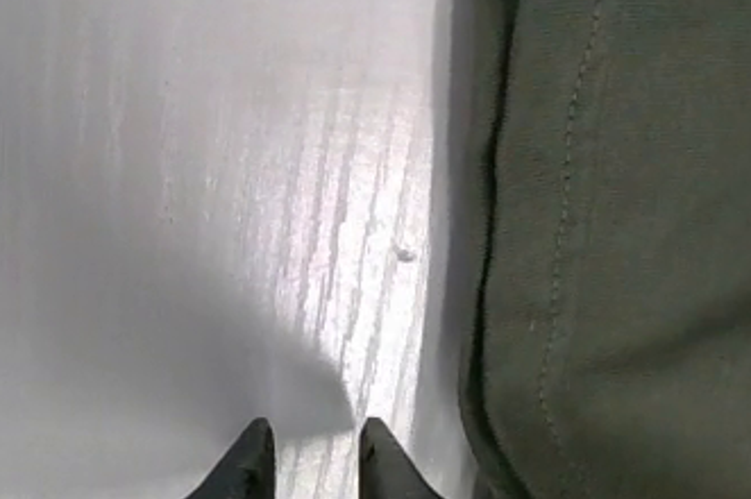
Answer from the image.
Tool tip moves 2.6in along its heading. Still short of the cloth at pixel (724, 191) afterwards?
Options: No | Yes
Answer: No
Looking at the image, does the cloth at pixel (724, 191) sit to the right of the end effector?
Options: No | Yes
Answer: Yes
